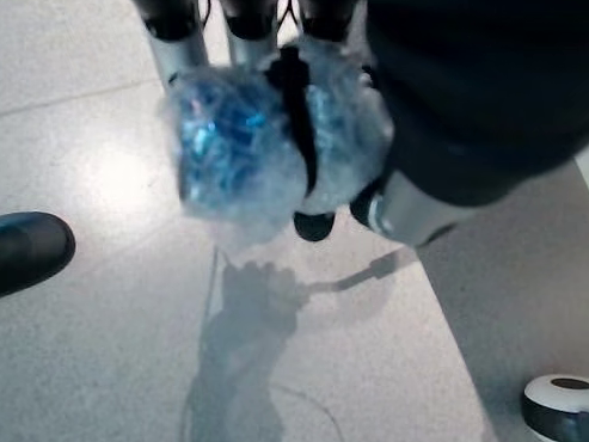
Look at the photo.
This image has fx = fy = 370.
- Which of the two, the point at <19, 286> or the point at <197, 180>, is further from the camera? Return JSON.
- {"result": "point at <19, 286>"}
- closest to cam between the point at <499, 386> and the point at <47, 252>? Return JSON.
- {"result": "point at <47, 252>"}
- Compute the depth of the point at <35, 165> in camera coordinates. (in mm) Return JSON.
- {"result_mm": 408}
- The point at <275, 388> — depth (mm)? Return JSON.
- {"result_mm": 402}
